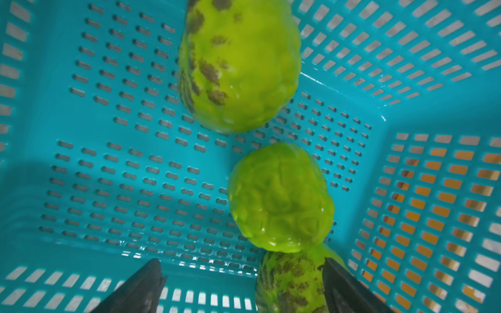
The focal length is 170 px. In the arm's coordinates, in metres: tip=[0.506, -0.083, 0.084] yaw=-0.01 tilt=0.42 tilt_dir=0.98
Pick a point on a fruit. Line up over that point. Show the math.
Fruit: at (240, 54)
Spot straight below the gripper: (225, 211)
Gap right in the picture ≈ -0.002 m
Gap up in the picture ≈ 0.097 m
Picture right, in the arm's axes = (cos(yaw), sin(yaw)) = (cos(-0.01), sin(-0.01)) = (1.000, -0.010)
Picture up, in the arm's axes = (-sin(yaw), cos(yaw)) = (0.010, 1.000)
Move = gap right × picture right + gap up × picture up = -0.002 × (1.000, -0.010) + 0.097 × (0.010, 1.000) = (-0.001, 0.097) m
New position = tip + move = (0.506, -0.083) + (-0.001, 0.097) = (0.505, 0.014) m
Distance to move = √((-0.001)² + 0.097²) = 0.097 m
Lined up before moving (within 0.02 m)? 0.097 ≥ 0.02, so no
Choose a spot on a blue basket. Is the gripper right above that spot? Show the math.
Blue basket: at (113, 171)
Spot straight below the gripper: (225, 211)
Gap right in the picture ≈ -0.089 m
Gap up in the picture ≈ 0.039 m
Picture right, in the arm's axes = (cos(yaw), sin(yaw)) = (cos(-0.01), sin(-0.01)) = (1.000, -0.010)
Picture up, in the arm's axes = (-sin(yaw), cos(yaw)) = (0.010, 1.000)
Move = gap right × picture right + gap up × picture up = -0.089 × (1.000, -0.010) + 0.039 × (0.010, 1.000) = (-0.089, 0.040) m
New position = tip + move = (0.506, -0.083) + (-0.089, 0.040) = (0.417, -0.043) m
Distance to move = √((-0.089)² + 0.040²) = 0.098 m
Lined up (within 0.02 m)? 0.098 ≥ 0.02, so no
